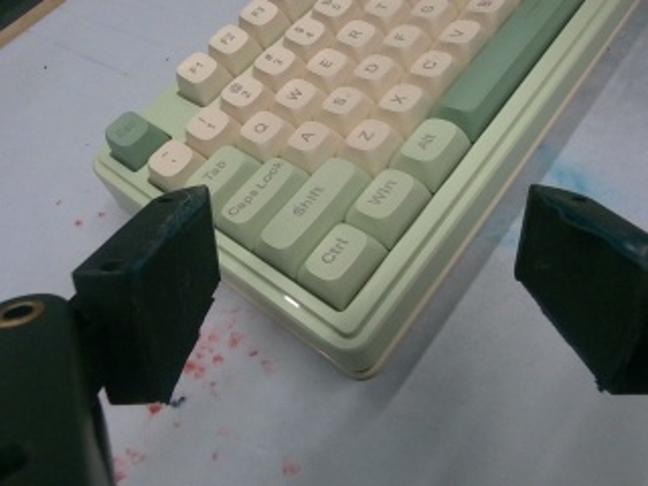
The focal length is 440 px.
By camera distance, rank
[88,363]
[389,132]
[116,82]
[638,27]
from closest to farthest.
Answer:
[88,363]
[389,132]
[638,27]
[116,82]

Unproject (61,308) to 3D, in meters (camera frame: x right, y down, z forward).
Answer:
(-0.044, 0.011, 0.075)

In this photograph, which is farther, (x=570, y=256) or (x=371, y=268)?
(x=371, y=268)

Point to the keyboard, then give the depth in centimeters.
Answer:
[343,130], 15.2 centimeters

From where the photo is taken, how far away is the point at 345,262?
122 millimetres

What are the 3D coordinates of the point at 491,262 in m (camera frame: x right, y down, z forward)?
(0.054, 0.006, 0.140)

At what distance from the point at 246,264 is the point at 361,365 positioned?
1.85 inches

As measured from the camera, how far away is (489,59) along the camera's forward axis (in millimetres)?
149

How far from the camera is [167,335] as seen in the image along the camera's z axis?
84 mm

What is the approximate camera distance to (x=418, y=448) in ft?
0.387

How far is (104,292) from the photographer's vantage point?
0.074 m

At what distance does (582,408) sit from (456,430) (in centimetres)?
3.3

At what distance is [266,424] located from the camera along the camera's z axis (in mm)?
134

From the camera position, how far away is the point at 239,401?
14.1 centimetres

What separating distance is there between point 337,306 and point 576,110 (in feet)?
0.395

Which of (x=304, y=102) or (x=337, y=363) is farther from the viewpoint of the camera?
(x=304, y=102)

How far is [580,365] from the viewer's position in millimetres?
116

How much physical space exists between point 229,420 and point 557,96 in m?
0.155
